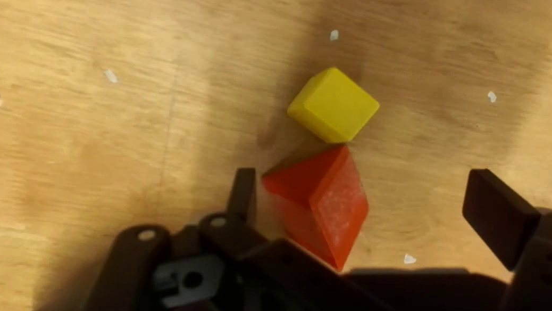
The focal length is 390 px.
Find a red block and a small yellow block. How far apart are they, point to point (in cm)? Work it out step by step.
Red block: pixel (315, 189), depth ≈ 16.0 cm
Small yellow block: pixel (332, 107), depth ≈ 16.2 cm
Offset across the image ≈ 3.4 cm
Depth offset = 16.2 - 16.0 = 0.2 cm
Straight-line distance = √(offset across the image² + depth offset²) = √(3.4² + 0.2²) = 3.4 cm
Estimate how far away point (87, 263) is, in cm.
21.1
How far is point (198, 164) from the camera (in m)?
0.193
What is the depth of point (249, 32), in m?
0.171
